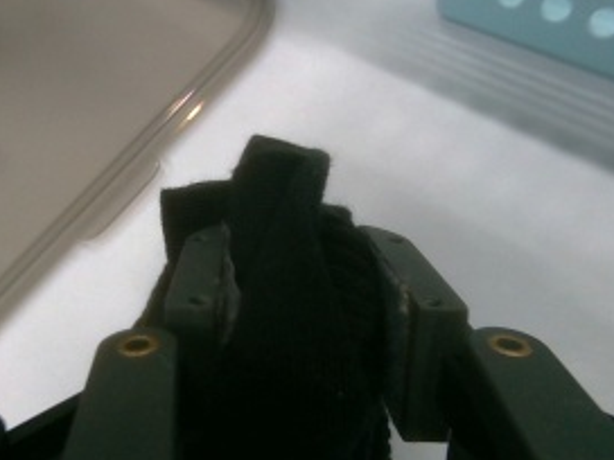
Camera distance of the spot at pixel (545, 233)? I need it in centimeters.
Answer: 15.9 cm.
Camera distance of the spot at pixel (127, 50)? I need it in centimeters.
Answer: 22.2 cm.
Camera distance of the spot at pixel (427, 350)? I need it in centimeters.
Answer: 7.5 cm.
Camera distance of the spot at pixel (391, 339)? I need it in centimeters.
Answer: 8.1 cm.
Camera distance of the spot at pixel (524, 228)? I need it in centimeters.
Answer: 16.0 cm.
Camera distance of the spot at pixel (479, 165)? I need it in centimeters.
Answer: 17.2 cm.
